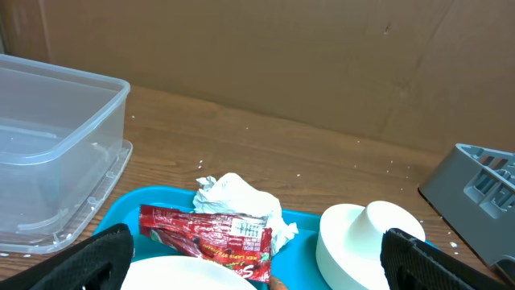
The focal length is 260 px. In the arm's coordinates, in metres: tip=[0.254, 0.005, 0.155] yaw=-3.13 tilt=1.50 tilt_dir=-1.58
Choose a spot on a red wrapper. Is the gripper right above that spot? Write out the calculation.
Red wrapper: pixel (222, 238)
Spot straight below the gripper: below the picture
Error right in the picture ≈ -0.001 m
Error up in the picture ≈ 0.111 m
Picture right, in the arm's axes = (cos(yaw), sin(yaw)) = (cos(-3.13), sin(-3.13)) = (-1.000, -0.012)
Picture up, in the arm's axes = (-sin(yaw), cos(yaw)) = (0.012, -1.000)
Move = error right × picture right + error up × picture up = -0.001 × (-1.000, -0.012) + 0.111 × (0.012, -1.000) = (0.002, -0.111) m
New position = tip + move = (0.254, 0.005) + (0.002, -0.111) = (0.256, -0.106) m
Distance to move = √(0.002² + (-0.111)²) = 0.111 m
Lined up (within 0.02 m)? 0.111 ≥ 0.02, so no
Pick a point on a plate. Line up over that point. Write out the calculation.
Plate: pixel (170, 272)
Spot straight below the gripper: below the picture
Error right in the picture ≈ -0.039 m
Error up in the picture ≈ 0.075 m
Picture right, in the arm's axes = (cos(yaw), sin(yaw)) = (cos(-3.13), sin(-3.13)) = (-1.000, -0.012)
Picture up, in the arm's axes = (-sin(yaw), cos(yaw)) = (0.012, -1.000)
Move = error right × picture right + error up × picture up = -0.039 × (-1.000, -0.012) + 0.075 × (0.012, -1.000) = (0.040, -0.075) m
New position = tip + move = (0.254, 0.005) + (0.040, -0.075) = (0.294, -0.070) m
Distance to move = √(0.040² + (-0.075)²) = 0.085 m
Lined up already (within 0.02 m)? 0.085 ≥ 0.02, so no
